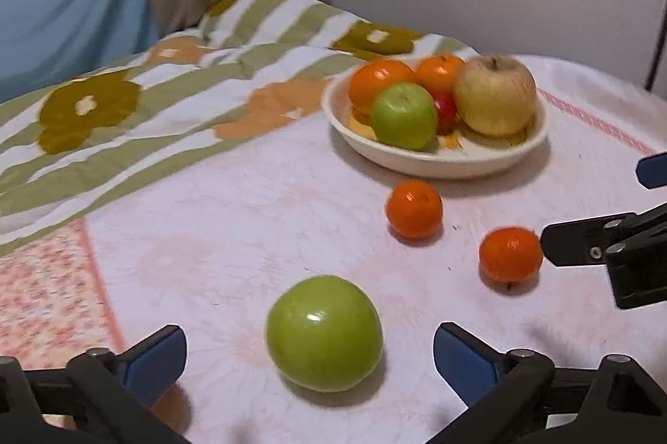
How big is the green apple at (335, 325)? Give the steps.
Actual span ≈ 5.3 cm
Edge pixels: (280, 371), (369, 298)
Span in pixels = √((369 - 280)² + (371 - 298)²) = 115 px
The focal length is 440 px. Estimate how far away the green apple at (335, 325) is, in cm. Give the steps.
Distance from the camera = focal length × actual span / span in pixels = 440 × 5.3 / 115 = 20.3 cm
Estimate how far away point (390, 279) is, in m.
0.261
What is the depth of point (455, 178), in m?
0.322
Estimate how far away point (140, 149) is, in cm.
74.8
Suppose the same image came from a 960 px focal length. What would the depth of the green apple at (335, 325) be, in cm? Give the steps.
Distance from the camera = focal length × actual span / span in pixels = 960 × 5.3 / 115 = 44.2 cm
